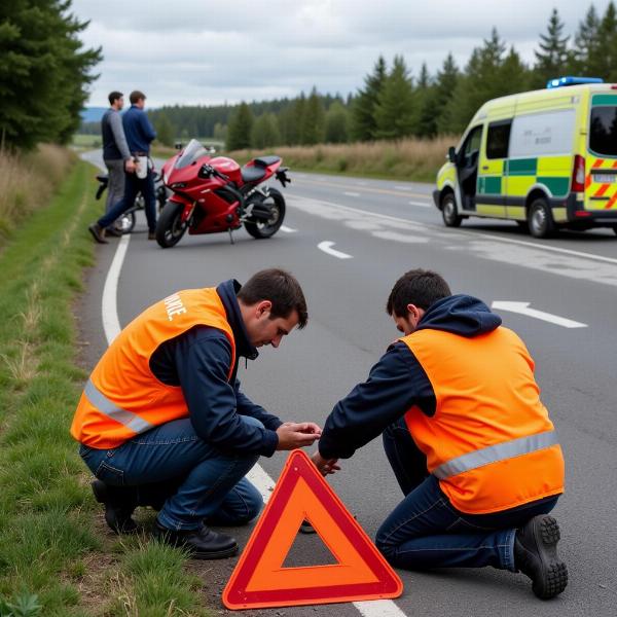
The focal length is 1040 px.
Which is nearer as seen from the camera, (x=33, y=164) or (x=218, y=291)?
(x=218, y=291)

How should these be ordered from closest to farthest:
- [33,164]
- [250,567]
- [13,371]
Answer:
[250,567] < [13,371] < [33,164]

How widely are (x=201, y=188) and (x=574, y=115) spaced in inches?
230

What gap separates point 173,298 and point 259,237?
43.5ft

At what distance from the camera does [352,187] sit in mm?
36562

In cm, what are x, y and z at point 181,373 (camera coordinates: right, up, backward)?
(-49, -25, -401)

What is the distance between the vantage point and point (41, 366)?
23.8 feet

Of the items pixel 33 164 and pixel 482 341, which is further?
pixel 33 164

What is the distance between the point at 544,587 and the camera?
3.76m

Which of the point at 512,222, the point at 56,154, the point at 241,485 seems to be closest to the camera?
the point at 241,485

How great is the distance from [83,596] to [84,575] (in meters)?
0.20

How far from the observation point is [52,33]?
2888 centimetres

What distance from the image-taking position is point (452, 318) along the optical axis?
397 centimetres

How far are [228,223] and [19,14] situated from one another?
13174 millimetres

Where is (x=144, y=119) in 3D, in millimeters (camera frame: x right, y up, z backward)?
(-2769, 3186, -17531)

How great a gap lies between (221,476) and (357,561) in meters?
0.68

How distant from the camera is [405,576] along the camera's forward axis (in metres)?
4.12

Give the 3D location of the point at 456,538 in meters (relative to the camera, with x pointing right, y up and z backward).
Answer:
(0.58, -0.90, -4.05)

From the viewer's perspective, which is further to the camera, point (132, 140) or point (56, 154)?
point (56, 154)

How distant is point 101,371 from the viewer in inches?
169

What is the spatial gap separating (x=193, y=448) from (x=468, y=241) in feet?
43.3

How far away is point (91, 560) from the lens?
403cm

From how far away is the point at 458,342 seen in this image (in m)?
3.94
